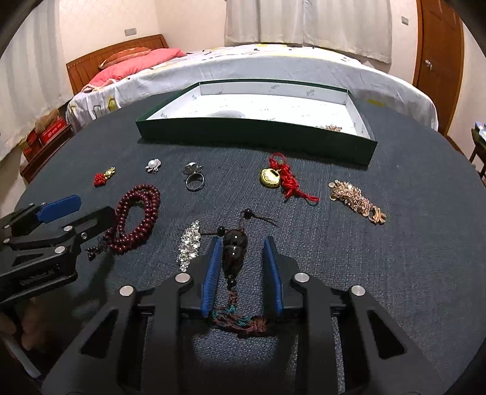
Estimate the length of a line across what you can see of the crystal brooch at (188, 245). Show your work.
Physical size ≈ 1.5 cm
Opposite edges: (179, 244), (200, 247)
Apparent size = √((200 - 179)² + (247 - 244)²) = 21 px
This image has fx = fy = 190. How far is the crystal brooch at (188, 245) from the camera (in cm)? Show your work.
Distance = focal length · physical size / apparent size = 190 · 1.5 / 21 = 13.6 cm
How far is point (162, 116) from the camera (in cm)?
29.5
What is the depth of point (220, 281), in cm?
11.4
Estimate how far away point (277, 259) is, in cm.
9.2
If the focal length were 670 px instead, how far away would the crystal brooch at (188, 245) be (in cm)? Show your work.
Distance = focal length · physical size / apparent size = 670 · 1.5 / 21 = 47.9 cm
